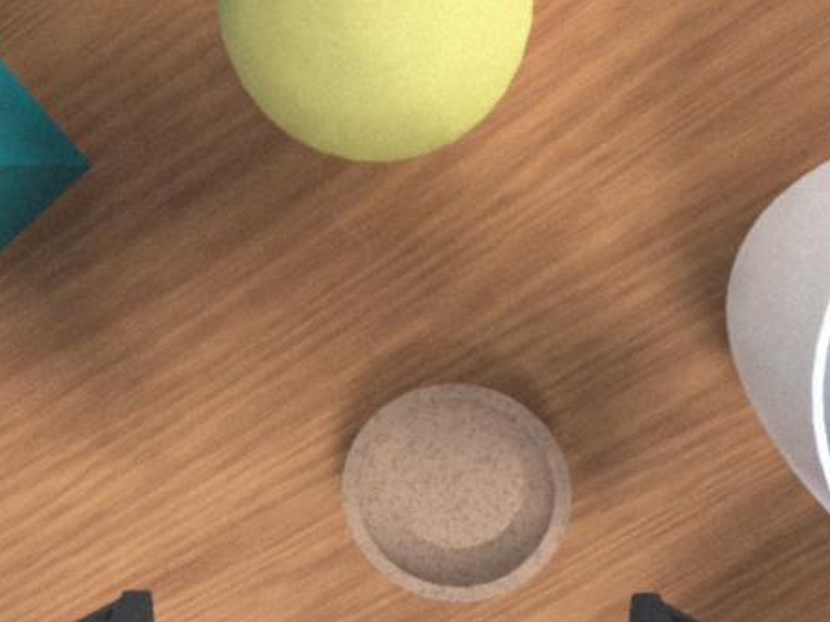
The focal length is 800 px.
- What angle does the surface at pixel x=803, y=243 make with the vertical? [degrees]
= 2
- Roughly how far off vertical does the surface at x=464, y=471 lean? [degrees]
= 90
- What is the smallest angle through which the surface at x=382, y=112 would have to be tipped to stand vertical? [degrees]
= 40
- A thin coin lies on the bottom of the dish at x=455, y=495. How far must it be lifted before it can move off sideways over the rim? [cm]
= 0.6
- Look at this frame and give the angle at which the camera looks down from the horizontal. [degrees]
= 79
